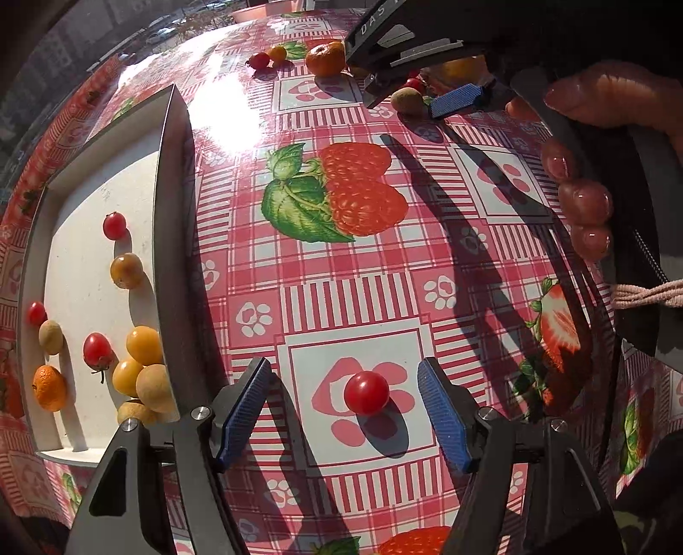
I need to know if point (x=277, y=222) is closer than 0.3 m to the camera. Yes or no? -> yes
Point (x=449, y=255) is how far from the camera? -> roughly 0.138 m
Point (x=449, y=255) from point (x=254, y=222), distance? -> roughly 0.112 m
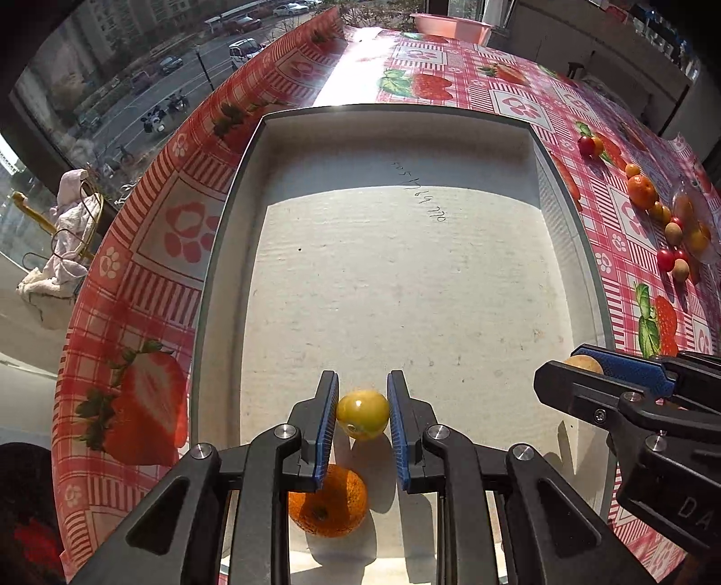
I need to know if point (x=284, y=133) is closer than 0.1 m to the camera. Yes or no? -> no
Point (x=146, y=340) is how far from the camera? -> roughly 0.133 m
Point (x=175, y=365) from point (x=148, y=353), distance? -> roughly 0.020 m
